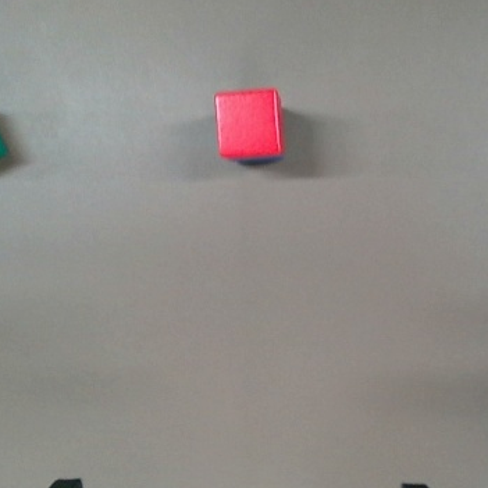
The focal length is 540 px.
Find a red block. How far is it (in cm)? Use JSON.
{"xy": [248, 121], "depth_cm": 42.3}
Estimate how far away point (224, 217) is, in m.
0.538
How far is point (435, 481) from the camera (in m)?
0.580
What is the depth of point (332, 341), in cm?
55.6
